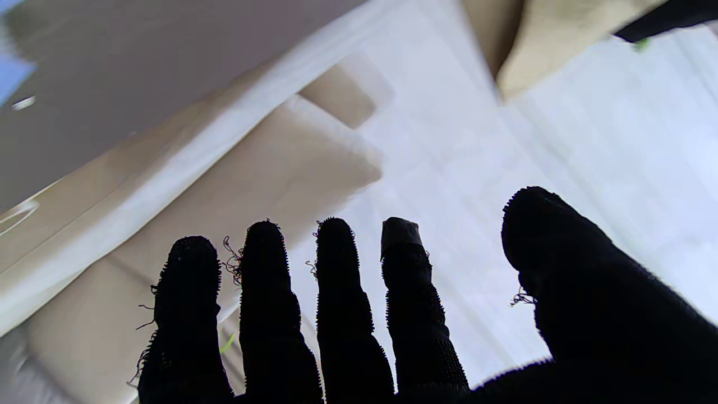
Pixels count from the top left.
### Quick check: how far is the spot at pixel (137, 261) from the spot at pixel (254, 92) (centimetres)? Just the number.
34.9

### Quick check: how far is the spot at pixel (82, 313) from the spot at pixel (404, 34) (centimetres)? Just the number.
73.2

### Quick check: how far is the spot at pixel (485, 105) from the spot at pixel (131, 108) (centimetres)? Just the number.
58.6

### camera to the spot at pixel (31, 350) distance pls
Give it in centimetres. Just the number.
46.1

### Please report the distance between the lens and the spot at pixel (485, 105). Give it in centimetres. Just the number.
59.8

### At what distance from the camera does the spot at pixel (82, 313) appear (centimetres)? Just the number.
48.4

### what depth is the spot at pixel (254, 92) at
Give it in centimetres. Just the number.
53.5

